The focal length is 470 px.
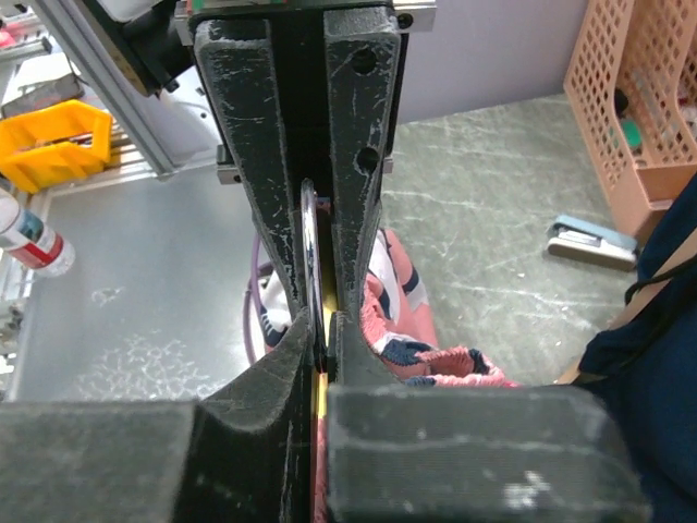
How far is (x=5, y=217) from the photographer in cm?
61.9

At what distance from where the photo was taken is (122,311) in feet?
2.216

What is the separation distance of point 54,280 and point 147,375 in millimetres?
242

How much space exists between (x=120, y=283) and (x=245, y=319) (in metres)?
0.212

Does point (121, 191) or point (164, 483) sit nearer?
point (164, 483)

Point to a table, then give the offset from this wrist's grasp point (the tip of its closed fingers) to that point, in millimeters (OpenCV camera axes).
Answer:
(488,218), offset (206, -80, 525)

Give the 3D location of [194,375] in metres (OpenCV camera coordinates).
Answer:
(-0.200, 0.148, 0.613)

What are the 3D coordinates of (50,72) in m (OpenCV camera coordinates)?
(-0.622, -0.394, 0.974)

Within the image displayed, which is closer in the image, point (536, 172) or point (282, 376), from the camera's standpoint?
point (282, 376)

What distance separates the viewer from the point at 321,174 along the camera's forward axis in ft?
0.544

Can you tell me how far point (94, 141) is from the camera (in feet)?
2.630

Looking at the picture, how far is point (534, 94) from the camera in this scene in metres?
0.781

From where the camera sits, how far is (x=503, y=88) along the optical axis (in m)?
0.763

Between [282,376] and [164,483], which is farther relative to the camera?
[282,376]

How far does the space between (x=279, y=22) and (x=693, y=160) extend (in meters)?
0.669

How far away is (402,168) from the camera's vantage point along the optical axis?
2.430ft

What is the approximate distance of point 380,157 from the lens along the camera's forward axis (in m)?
0.158
